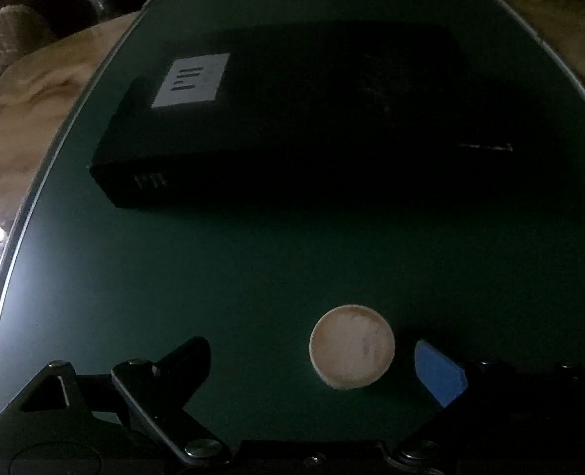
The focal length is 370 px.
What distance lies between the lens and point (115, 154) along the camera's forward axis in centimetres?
21.7

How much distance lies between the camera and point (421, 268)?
204mm

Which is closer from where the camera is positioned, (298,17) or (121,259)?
(121,259)

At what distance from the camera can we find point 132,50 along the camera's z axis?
39.4 cm

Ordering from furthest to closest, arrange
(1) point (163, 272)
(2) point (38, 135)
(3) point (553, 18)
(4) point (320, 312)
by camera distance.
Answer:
(3) point (553, 18) → (2) point (38, 135) → (1) point (163, 272) → (4) point (320, 312)

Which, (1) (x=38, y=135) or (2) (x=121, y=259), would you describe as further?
(1) (x=38, y=135)

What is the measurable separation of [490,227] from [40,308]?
0.318 meters

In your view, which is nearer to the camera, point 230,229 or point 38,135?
point 230,229

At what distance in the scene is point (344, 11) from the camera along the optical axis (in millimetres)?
383

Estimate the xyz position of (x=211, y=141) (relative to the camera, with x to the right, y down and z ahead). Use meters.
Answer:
(-0.048, -0.057, 0.210)

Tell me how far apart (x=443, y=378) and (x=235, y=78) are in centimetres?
22.8

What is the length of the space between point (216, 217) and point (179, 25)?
33.5 cm

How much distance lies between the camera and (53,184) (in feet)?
0.928

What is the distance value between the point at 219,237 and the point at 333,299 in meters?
0.083

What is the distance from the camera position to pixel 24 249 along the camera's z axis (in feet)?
0.818

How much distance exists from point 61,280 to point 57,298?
0.014m

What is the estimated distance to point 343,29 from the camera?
267 millimetres

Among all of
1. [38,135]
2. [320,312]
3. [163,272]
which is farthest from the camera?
[38,135]

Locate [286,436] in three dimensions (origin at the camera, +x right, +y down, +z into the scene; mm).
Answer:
(-4, 100, 165)

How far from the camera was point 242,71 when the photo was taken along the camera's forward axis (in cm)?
24.5

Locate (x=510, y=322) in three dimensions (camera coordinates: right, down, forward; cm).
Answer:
(12.5, 4.8, 18.0)

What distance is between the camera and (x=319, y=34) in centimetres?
26.5

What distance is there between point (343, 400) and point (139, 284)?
14.3 cm
